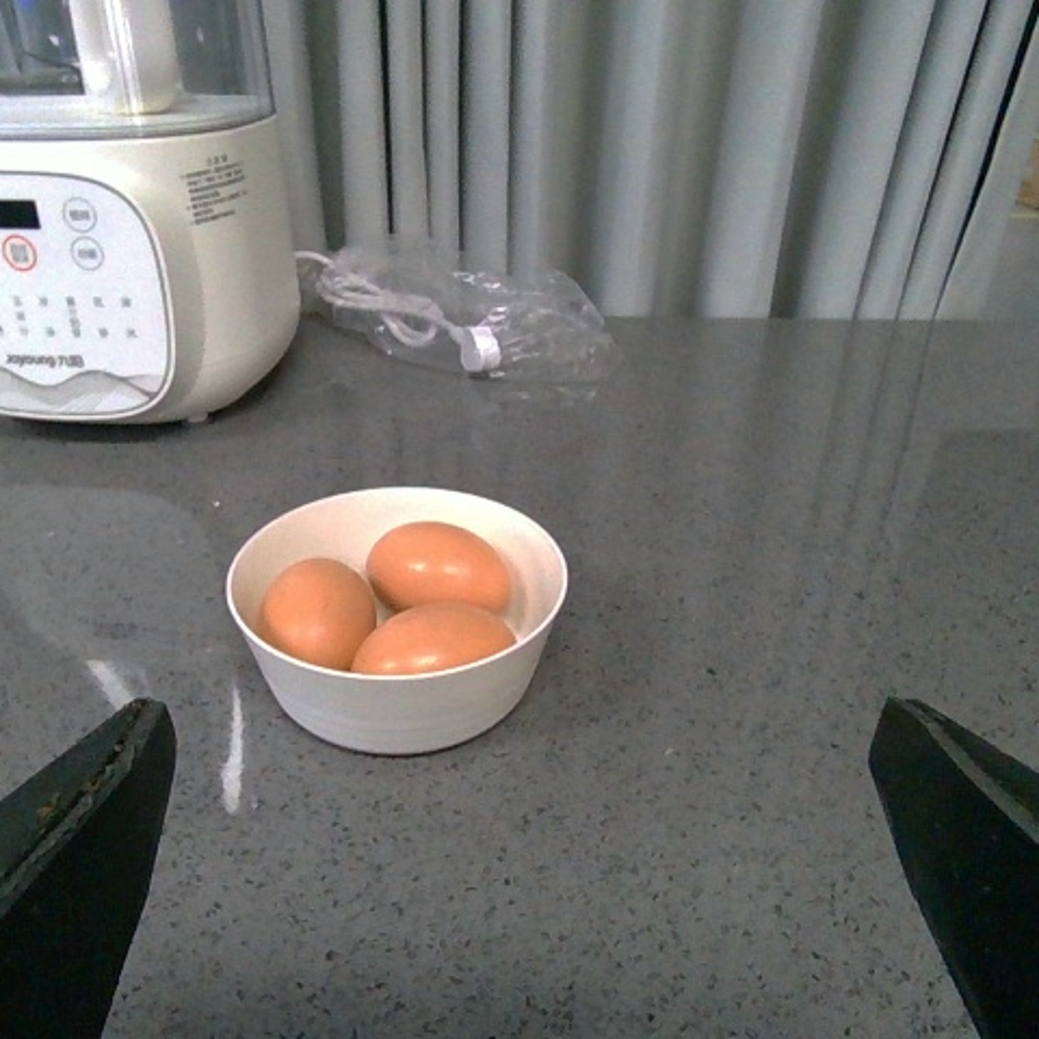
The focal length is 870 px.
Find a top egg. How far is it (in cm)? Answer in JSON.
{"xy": [427, 561], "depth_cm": 32.3}
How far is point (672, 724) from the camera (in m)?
0.30
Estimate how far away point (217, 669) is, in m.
0.33
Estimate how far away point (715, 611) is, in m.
0.36
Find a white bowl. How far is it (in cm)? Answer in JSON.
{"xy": [360, 713], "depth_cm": 26.9}
